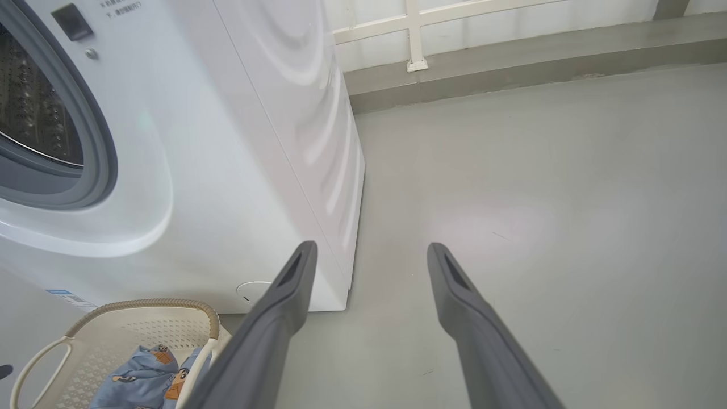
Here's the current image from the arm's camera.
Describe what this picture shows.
A two-fingered gripper reaches over a smooth grey floor beside a white front-loading washing machine, with a cream basket holding blue patterned fabric at the lower left.
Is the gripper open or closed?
It is open.
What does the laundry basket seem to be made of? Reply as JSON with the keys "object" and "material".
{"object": "laundry basket", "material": "plastic"}
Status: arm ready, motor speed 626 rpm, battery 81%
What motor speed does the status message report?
The reported motor speed is 626 rpm.
What's the depth to the surface at <638, 326>? Answer in a sentence.
The distance from the camera to the surface at <638, 326> is 14.4 inches.
